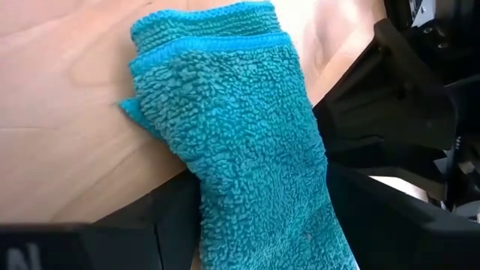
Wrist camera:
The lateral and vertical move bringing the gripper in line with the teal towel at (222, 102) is 0.7 inches left and 1.5 inches up.
